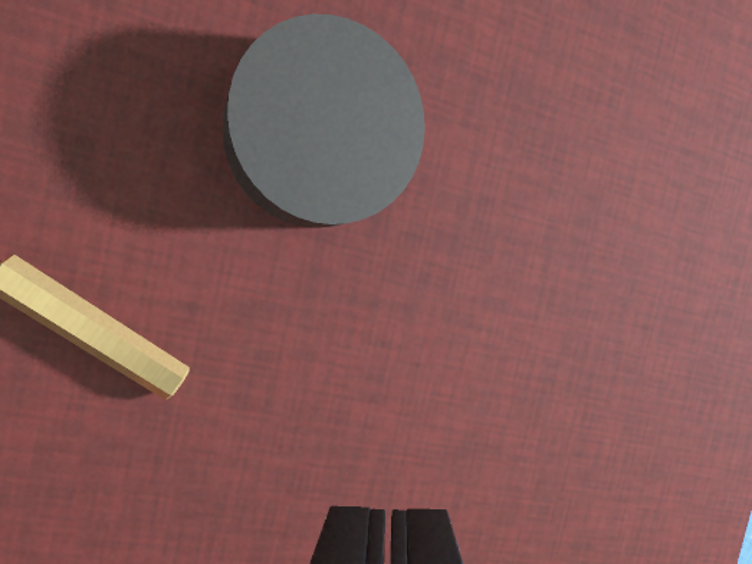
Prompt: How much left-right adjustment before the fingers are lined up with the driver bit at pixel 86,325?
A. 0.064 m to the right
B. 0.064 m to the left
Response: B.

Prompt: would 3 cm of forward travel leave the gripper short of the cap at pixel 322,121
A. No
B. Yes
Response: B.

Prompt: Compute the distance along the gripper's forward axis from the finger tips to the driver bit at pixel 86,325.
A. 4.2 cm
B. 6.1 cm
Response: A.

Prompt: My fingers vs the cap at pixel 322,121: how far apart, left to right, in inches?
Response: 0.6 in to the left

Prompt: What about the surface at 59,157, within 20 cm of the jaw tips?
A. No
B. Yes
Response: B.

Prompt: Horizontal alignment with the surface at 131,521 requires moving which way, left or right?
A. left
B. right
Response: A.

